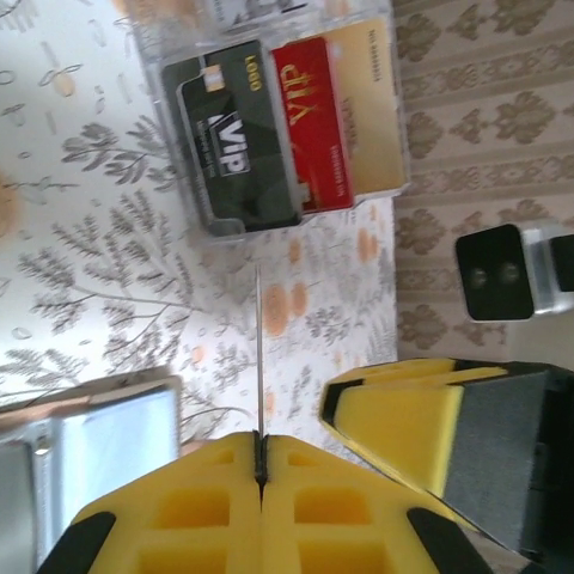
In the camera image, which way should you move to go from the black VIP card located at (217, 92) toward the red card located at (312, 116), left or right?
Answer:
Right
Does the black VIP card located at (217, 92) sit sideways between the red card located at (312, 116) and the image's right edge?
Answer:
No
